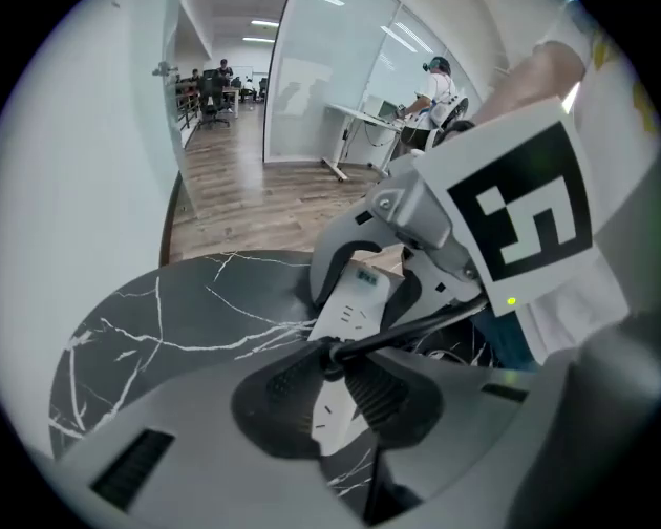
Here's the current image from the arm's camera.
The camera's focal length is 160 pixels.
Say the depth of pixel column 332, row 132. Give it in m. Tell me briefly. Approximately 1.68m.
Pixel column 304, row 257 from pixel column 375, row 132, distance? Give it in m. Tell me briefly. Estimated: 2.50m.
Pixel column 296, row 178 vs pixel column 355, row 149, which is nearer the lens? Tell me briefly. It looks like pixel column 296, row 178 is nearer.
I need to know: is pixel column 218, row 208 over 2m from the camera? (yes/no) no
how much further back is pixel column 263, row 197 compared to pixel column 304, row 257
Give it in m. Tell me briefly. Estimated 1.13m.
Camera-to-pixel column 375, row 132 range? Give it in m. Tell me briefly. It's 1.78m away.
